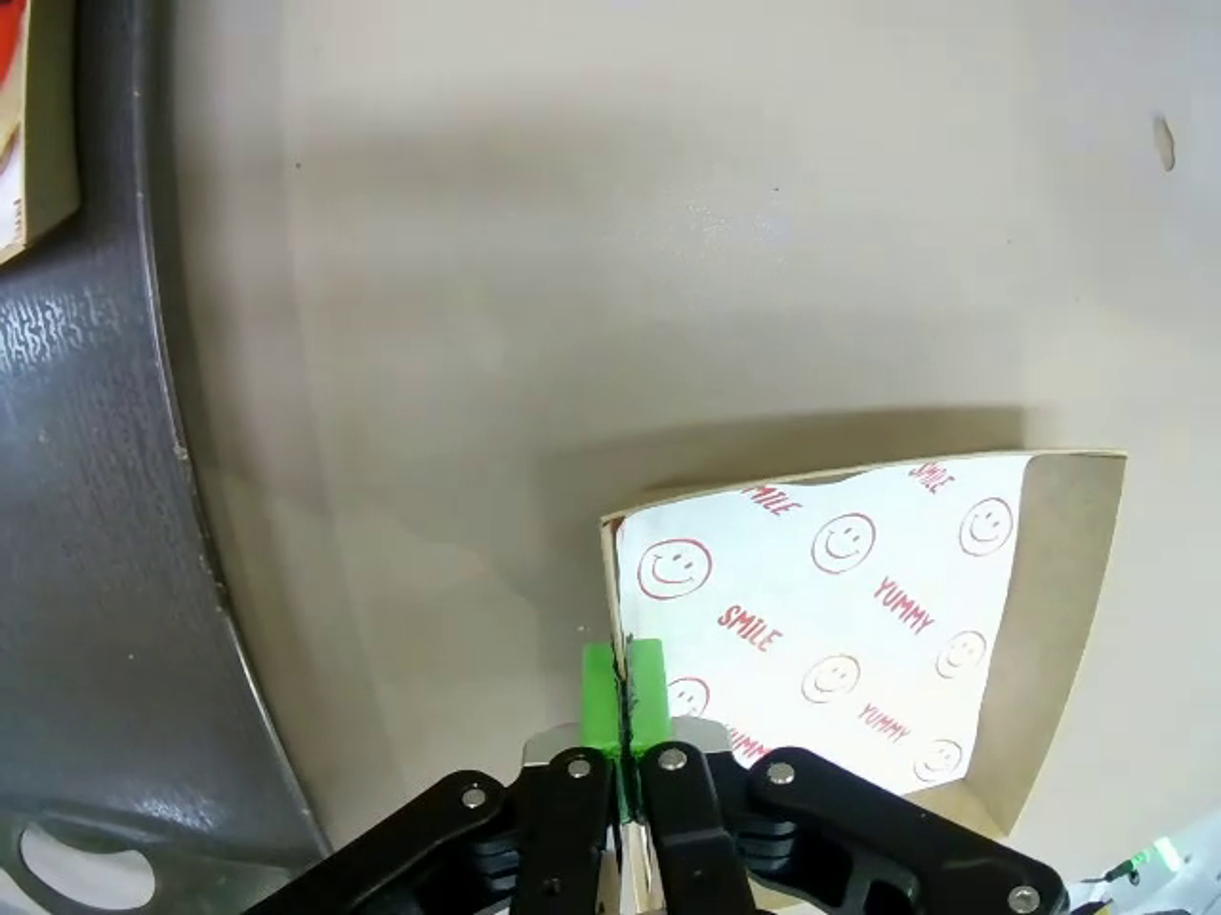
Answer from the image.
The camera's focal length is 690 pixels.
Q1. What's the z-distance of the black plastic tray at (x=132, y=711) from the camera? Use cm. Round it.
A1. Approximately 17 cm.

